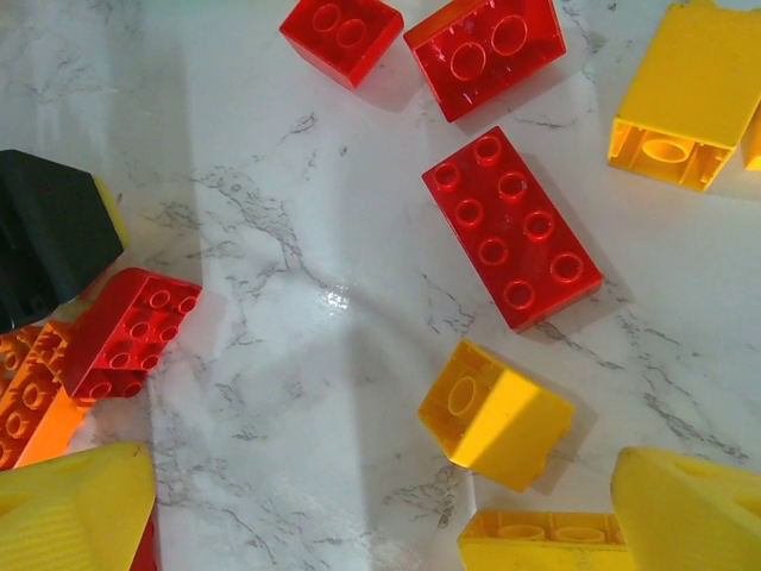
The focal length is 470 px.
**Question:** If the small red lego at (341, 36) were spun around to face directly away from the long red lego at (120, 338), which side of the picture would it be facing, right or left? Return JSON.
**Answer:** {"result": "right"}

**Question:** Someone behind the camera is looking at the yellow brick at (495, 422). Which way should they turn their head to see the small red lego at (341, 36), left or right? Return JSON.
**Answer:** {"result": "left"}

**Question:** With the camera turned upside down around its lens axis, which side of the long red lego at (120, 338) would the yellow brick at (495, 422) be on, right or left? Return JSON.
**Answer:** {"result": "left"}

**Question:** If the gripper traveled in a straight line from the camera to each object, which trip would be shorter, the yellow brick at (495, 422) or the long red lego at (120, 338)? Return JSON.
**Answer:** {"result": "the yellow brick"}

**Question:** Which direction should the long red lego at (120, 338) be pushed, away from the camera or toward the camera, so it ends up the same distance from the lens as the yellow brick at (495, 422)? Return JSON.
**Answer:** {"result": "toward the camera"}

